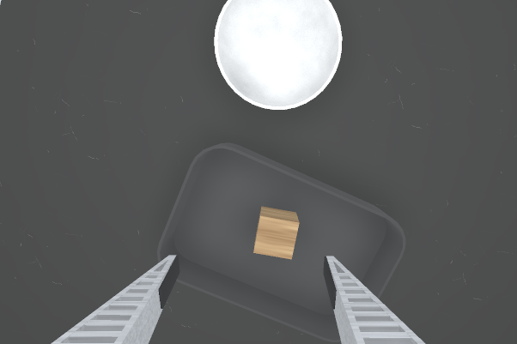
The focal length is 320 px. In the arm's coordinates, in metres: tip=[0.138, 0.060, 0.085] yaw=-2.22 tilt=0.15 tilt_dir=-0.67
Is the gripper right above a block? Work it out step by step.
Block: pixel (276, 232)
Going straight down, the gripper lands at: (260, 194)
Gap right in the picture ~ 0.017 m
Gap up in the picture ~ -0.031 m
Picture right, in the arm's axes = (cos(yaw), sin(yaw)) = (cos(-2.22), sin(-2.22)) = (-0.605, -0.797)
Picture up, in the arm's axes = (-sin(yaw), cos(yaw)) = (0.797, -0.605)
Move = gap right * picture right + gap up * picture up = 0.017 * (-0.605, -0.797) + (-0.031) * (0.797, -0.605) = (-0.035, 0.005) m
Target = tip + move = (0.138, 0.060) + (-0.035, 0.005) = (0.103, 0.065) m
Distance to move = sqrt((-0.035)**2 + 0.005**2) = 0.035 m
Lined up (within 0.02 m)? 0.035 >= 0.02, so no
